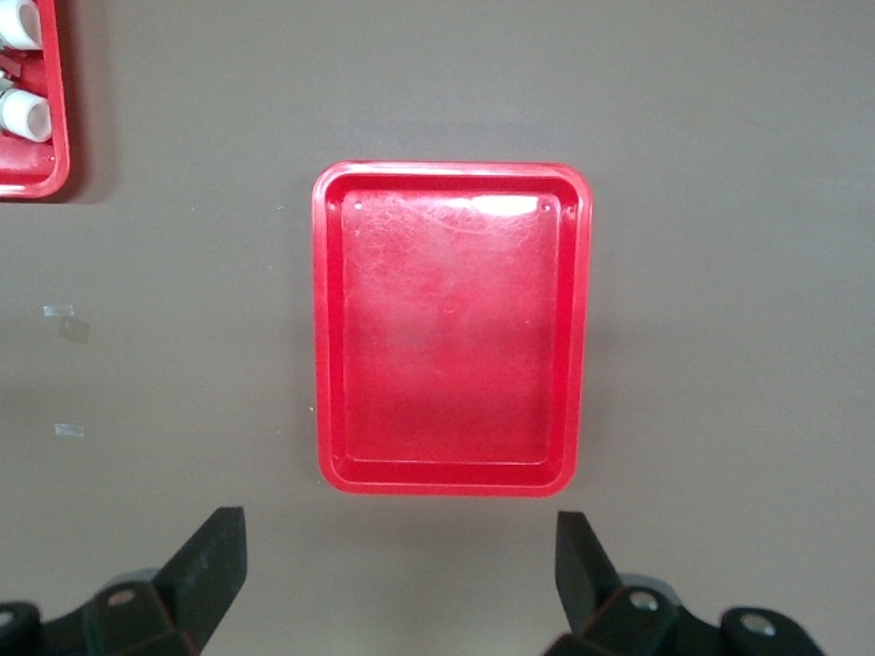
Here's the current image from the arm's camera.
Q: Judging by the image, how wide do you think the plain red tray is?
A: 266 mm
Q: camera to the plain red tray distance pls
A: 545 mm
